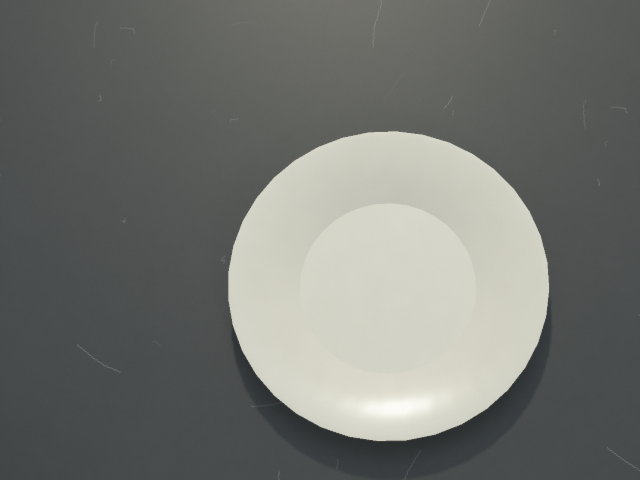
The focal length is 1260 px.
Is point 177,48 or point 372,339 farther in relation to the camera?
point 177,48

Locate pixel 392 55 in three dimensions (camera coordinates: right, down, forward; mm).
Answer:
(37, -94, 638)

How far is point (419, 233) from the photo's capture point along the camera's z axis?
60.5 centimetres

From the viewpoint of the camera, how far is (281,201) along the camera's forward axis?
1.984 feet

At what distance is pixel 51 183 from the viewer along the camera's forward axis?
0.63 m

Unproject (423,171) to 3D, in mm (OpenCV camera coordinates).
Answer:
(50, -33, 606)

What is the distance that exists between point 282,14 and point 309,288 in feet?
0.49

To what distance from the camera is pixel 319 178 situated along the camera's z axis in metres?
0.61

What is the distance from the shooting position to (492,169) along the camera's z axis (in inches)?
23.63

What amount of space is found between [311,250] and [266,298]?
34 millimetres

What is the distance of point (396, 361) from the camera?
588mm

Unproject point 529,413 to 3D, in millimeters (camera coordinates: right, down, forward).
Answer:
(97, 80, 580)

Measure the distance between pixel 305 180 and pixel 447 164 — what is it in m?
0.07

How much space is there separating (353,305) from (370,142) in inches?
3.14

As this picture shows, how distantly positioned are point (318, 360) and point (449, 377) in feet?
0.20

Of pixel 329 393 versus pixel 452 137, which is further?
pixel 452 137

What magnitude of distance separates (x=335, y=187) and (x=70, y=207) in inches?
5.24

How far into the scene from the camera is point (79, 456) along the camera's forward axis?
1.930 ft

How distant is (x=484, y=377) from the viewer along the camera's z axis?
1.881ft

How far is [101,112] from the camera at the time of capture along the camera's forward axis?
63.9 centimetres

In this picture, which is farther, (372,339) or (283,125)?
(283,125)
